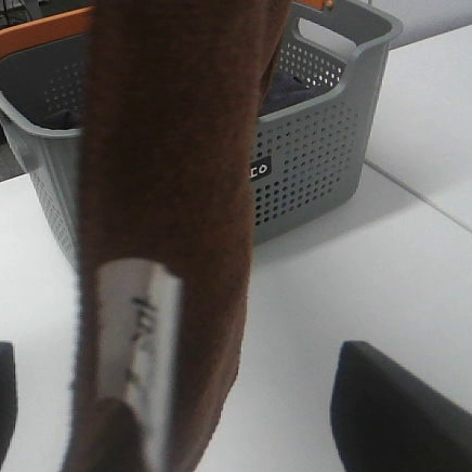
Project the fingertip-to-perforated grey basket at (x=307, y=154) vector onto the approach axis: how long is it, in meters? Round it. Approximately 0.35m.
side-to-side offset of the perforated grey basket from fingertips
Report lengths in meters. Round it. Right by 0.12m.
